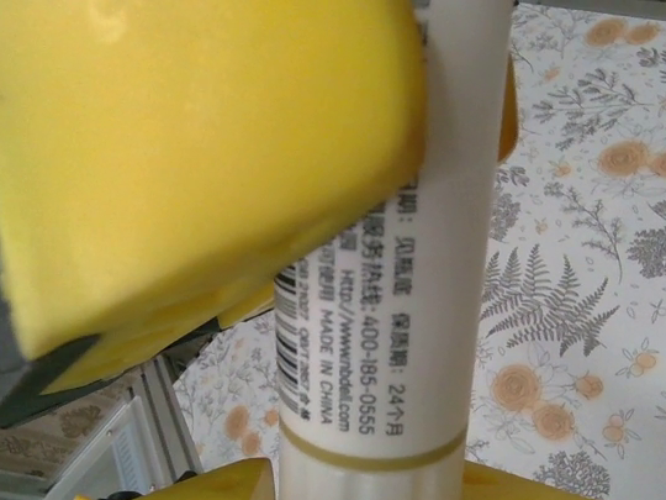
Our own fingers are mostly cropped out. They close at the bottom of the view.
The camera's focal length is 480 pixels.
in my own camera frame should I move up or down so I'm pointing straight at the glue stick seen at (406, 273) -> up
Give me the side offset to the glue stick seen at (406, 273), measured from the fingertips. I need it in inches. -> right: 0.2 inches
